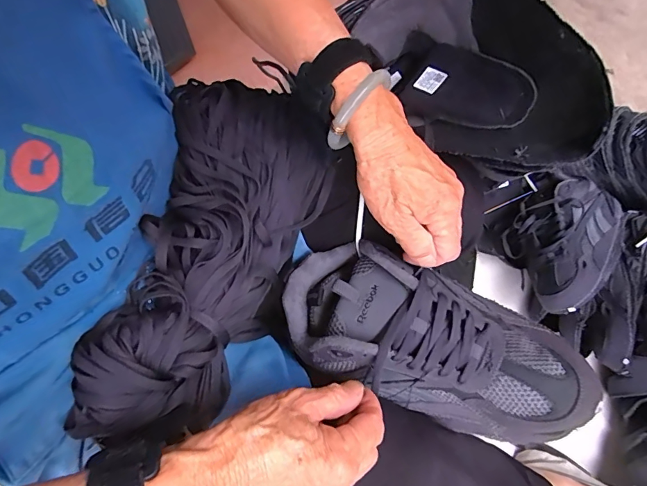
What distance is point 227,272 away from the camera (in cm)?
33.1

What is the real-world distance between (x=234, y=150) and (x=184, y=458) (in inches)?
9.59

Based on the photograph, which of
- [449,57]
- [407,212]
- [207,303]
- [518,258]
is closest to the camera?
[407,212]

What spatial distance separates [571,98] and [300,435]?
0.327m

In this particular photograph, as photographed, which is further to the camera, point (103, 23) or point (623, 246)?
point (623, 246)

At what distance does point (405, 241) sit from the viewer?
0.303 metres

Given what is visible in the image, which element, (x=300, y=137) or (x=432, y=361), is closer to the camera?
(x=432, y=361)

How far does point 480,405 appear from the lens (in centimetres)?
32.4

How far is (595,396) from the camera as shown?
0.995 ft

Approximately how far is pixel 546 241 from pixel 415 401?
43.8 cm

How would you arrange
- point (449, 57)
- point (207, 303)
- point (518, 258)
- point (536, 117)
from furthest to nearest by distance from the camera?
point (518, 258) > point (449, 57) > point (536, 117) > point (207, 303)

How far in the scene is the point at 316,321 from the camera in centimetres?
36.8

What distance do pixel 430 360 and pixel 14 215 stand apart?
11.00 inches

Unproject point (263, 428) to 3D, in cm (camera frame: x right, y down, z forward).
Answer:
(-3.4, 10.6, 23.6)

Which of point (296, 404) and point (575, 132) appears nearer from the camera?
point (296, 404)

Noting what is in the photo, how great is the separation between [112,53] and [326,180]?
18.9 cm

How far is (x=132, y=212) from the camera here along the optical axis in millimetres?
283

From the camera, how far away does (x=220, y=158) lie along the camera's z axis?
0.360 meters

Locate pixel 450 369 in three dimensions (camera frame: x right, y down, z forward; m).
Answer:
(0.096, 0.095, 0.313)

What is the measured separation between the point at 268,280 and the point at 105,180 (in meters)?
0.155

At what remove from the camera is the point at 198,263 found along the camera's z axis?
326mm

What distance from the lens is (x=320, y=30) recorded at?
29.0 cm

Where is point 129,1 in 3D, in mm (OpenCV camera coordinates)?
(-127, -158, 271)
